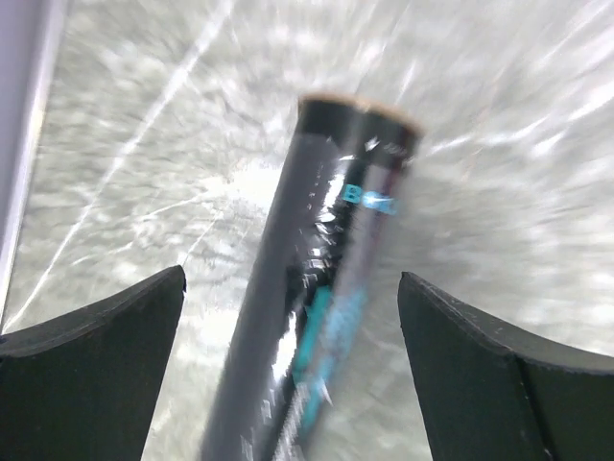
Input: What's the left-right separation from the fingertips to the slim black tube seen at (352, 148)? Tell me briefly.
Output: Around 0.027 m to the right.
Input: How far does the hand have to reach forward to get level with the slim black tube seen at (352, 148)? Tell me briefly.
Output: Looks like 0.063 m.
